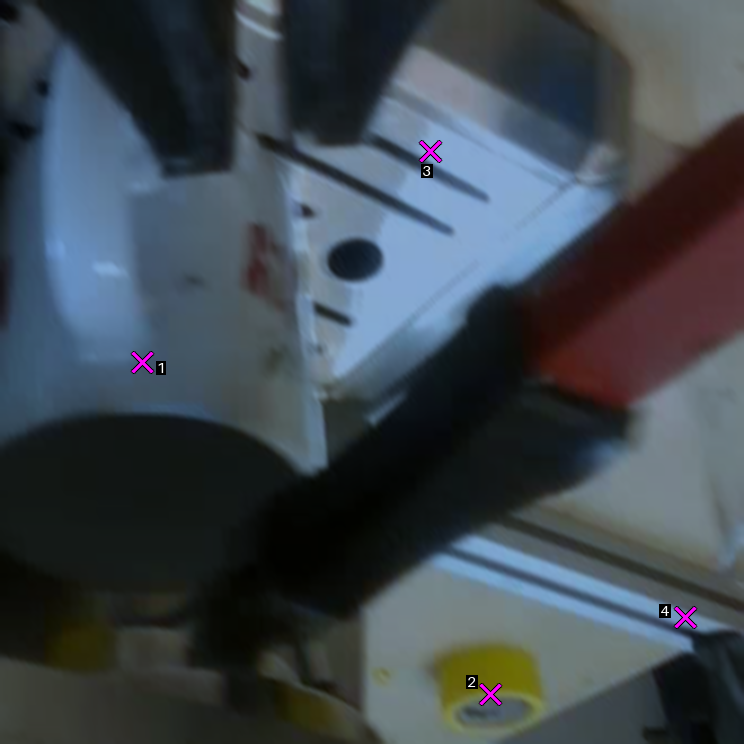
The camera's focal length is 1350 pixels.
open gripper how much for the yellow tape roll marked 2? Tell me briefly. Close to 0.058m.
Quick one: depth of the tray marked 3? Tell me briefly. Maybe 0.357m.
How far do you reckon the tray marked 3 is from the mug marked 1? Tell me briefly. Roughly 0.113m.
